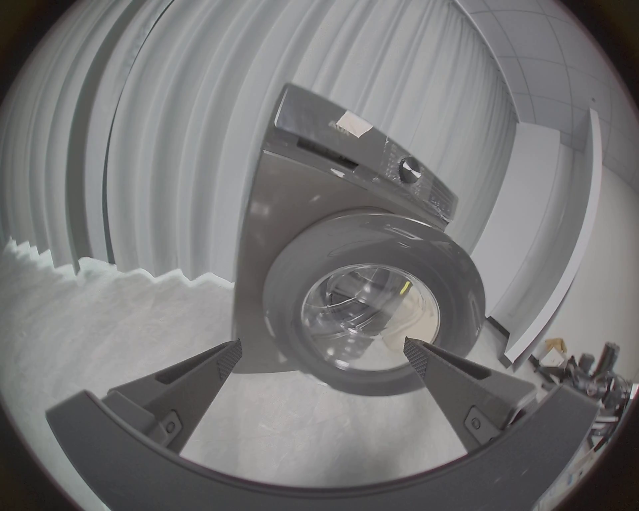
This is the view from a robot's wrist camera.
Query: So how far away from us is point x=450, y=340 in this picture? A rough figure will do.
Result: 27 centimeters
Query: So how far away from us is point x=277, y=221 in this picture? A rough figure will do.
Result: 31 centimeters
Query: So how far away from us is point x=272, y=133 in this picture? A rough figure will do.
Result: 23 centimeters
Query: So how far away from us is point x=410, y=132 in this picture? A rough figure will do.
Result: 85 centimeters
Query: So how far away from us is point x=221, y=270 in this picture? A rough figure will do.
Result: 91 centimeters
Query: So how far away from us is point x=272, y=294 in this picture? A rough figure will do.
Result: 36 centimeters
